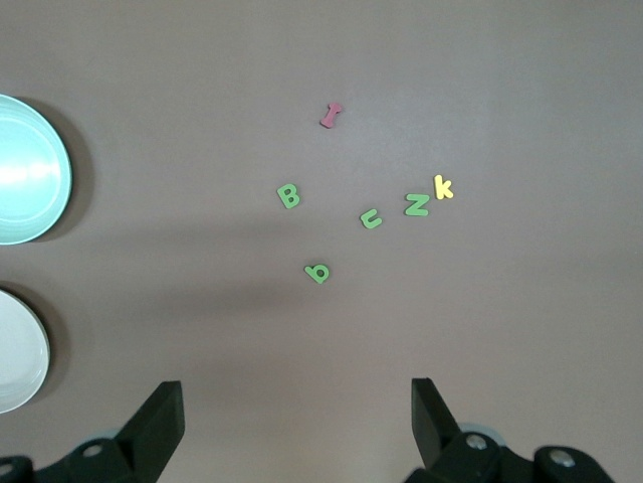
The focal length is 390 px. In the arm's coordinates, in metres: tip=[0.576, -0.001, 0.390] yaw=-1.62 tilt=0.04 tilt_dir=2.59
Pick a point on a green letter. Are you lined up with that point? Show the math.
Green letter: pixel (286, 191)
Where the gripper would land: (318, 243)
Error right in the picture ~ -0.043 m
Error up in the picture ~ 0.074 m
Picture right, in the arm's axes = (cos(yaw), sin(yaw)) = (cos(-1.62), sin(-1.62)) = (-0.049, -0.999)
Picture up, in the arm's axes = (-sin(yaw), cos(yaw)) = (0.999, -0.049)
Move = error right * picture right + error up * picture up = -0.043 * (-0.049, -0.999) + 0.074 * (0.999, -0.049) = (0.076, 0.039) m
Target = tip + move = (0.576, -0.001) + (0.076, 0.039) = (0.652, 0.038) m
Distance to move = sqrt(0.076**2 + 0.039**2) = 0.085 m
Lined up (within 0.02 m)? 0.085 >= 0.02, so no
